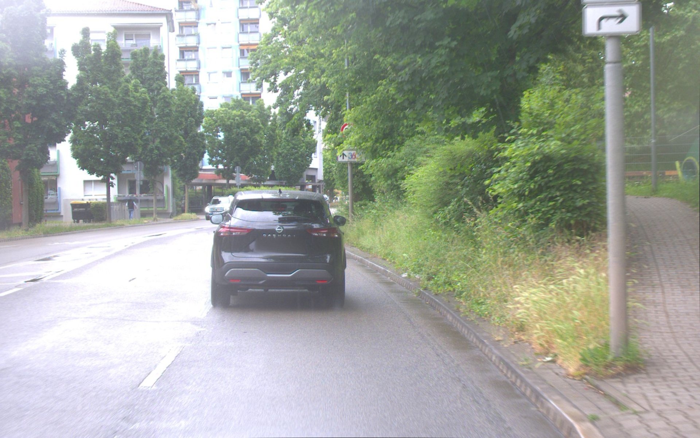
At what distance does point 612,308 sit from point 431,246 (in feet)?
39.7

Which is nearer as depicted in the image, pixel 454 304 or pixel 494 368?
pixel 494 368

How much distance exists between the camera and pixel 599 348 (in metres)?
9.82

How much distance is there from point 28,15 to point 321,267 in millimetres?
41575

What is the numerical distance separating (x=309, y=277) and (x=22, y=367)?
5601 millimetres

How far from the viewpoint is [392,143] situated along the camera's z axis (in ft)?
116

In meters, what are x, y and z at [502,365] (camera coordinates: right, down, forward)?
(1.41, 1.35, 11.33)

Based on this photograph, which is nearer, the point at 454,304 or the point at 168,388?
the point at 168,388

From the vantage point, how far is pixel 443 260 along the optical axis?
20604 mm

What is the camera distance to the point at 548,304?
11.0 meters

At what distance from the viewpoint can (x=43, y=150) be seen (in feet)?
178

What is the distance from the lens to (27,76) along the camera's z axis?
5385cm

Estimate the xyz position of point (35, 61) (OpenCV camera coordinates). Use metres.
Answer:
(-13.76, -6.72, 55.09)

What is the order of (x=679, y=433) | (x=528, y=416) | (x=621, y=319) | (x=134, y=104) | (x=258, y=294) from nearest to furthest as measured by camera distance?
(x=679, y=433) < (x=528, y=416) < (x=621, y=319) < (x=258, y=294) < (x=134, y=104)

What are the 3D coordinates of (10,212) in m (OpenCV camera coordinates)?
(-15.59, -0.11, 57.76)

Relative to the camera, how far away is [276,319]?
15747mm

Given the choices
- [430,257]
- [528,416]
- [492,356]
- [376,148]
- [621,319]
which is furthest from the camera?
[376,148]

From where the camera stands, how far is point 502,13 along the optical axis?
19.2m

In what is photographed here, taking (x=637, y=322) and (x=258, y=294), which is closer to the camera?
(x=637, y=322)

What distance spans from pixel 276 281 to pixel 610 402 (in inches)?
310

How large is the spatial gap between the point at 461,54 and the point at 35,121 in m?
40.7

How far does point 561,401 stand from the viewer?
28.8 feet

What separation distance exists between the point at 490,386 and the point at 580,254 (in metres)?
3.88
